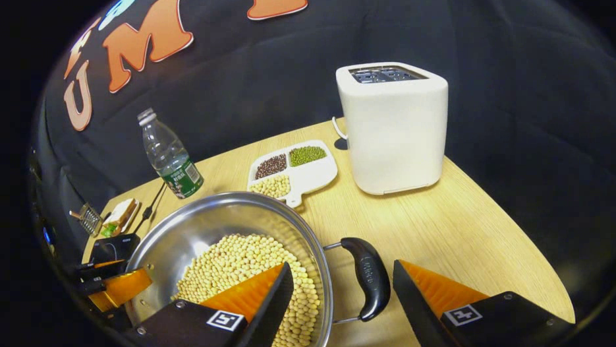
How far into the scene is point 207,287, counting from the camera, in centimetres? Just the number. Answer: 19.2
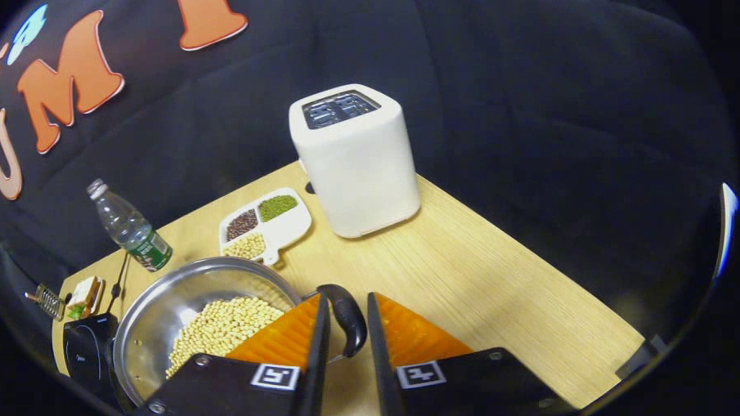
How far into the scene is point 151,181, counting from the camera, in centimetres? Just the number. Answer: 45.6
